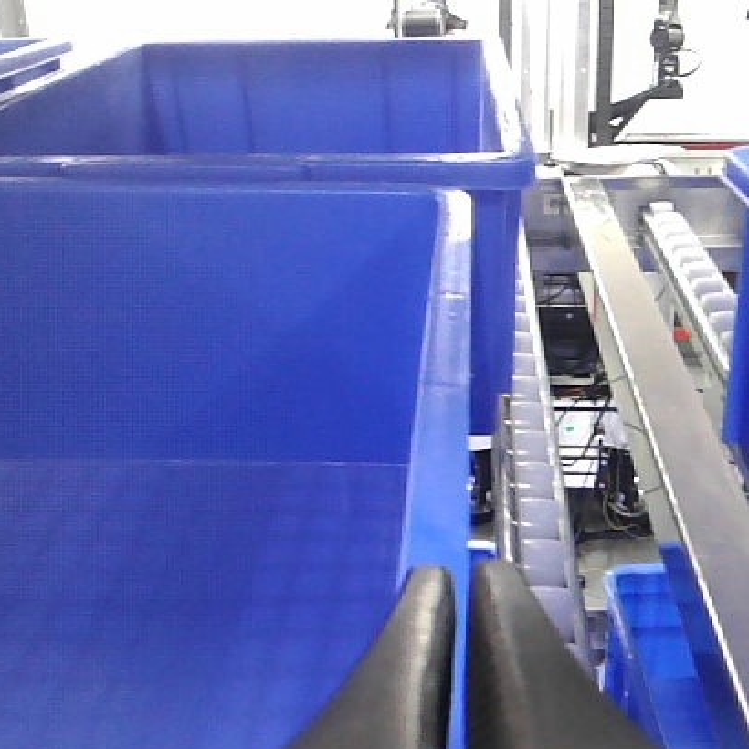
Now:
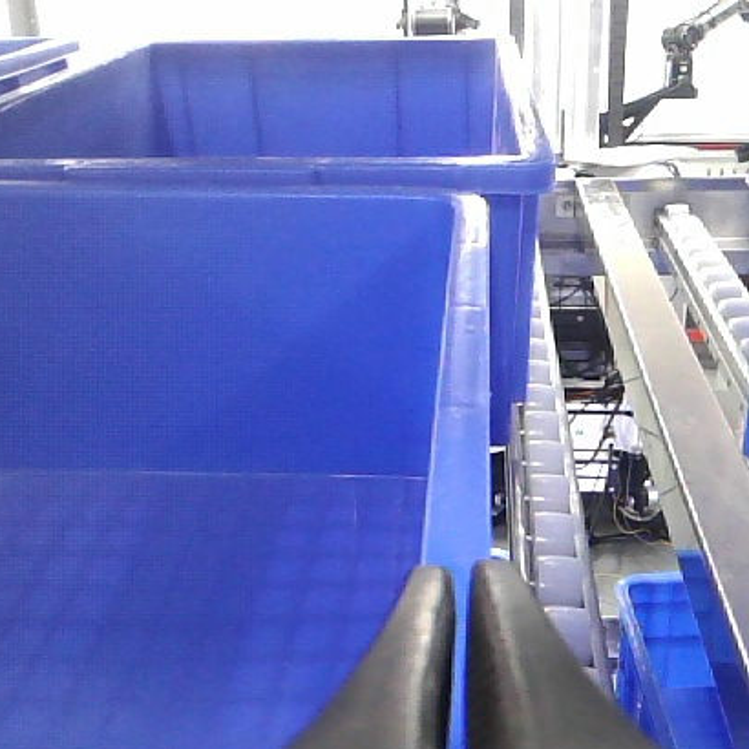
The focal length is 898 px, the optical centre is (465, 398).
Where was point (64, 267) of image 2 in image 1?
[62, 261]
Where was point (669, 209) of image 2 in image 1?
[653, 206]
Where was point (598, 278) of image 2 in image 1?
[583, 275]
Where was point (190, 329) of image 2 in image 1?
[185, 321]
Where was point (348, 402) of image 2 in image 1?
[338, 392]
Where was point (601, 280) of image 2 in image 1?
[587, 276]
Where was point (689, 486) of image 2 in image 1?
[668, 472]
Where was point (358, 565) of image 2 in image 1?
[349, 548]
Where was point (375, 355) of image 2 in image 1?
[364, 346]
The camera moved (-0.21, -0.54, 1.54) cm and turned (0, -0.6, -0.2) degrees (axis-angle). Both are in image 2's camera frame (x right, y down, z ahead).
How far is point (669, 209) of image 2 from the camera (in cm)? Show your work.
Match in image 1: (653, 206)
Lens distortion: small
Without the rotation = (653, 206) rotated by (0, 0.6, 0.2) degrees = (664, 206)
Parallax in x = 664 - 669 = -5 px, too small to triangulate
Estimated depth ≈ 98.2 cm
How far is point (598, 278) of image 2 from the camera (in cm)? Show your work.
Match in image 1: (583, 275)
Lens distortion: small
Without the rotation = (583, 275) rotated by (0, 0.6, 0.2) degrees = (593, 275)
Parallax in x = 593 - 598 = -5 px, too small to triangulate
Estimated depth ≈ 79.7 cm
